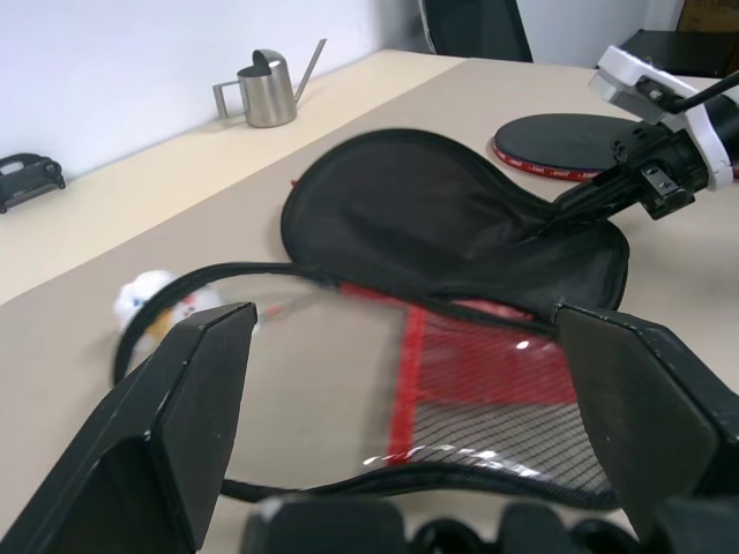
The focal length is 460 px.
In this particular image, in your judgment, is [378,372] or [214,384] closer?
[214,384]

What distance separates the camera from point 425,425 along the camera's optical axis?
24.6 centimetres

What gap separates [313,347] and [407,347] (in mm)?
61

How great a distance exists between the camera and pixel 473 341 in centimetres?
28.5

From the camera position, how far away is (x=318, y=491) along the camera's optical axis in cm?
22.2

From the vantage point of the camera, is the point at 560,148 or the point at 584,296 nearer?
the point at 584,296

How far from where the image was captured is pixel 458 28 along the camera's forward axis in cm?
90.2

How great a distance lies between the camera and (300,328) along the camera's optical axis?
0.32 metres

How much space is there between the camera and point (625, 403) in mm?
77

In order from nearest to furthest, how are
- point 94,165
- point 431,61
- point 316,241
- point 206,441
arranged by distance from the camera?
point 206,441, point 316,241, point 94,165, point 431,61

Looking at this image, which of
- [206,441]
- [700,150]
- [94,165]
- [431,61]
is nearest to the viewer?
[206,441]

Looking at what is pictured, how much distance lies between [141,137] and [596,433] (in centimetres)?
68.0

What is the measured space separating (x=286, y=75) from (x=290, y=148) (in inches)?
5.10

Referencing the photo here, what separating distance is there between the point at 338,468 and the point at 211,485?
169 millimetres

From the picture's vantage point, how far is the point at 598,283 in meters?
0.31

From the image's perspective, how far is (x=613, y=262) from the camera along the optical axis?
1.046 feet

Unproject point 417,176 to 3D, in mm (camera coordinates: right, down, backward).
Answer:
(45, -98, -423)

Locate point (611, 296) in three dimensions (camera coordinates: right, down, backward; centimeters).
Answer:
(15.9, 0.9, -29.8)

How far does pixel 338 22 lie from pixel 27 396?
76.0 centimetres

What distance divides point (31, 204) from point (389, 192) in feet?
1.40

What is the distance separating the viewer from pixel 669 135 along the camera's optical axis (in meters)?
0.28

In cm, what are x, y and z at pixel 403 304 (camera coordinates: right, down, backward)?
(2.4, 1.6, -32.1)

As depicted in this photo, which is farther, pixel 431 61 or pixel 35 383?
pixel 431 61
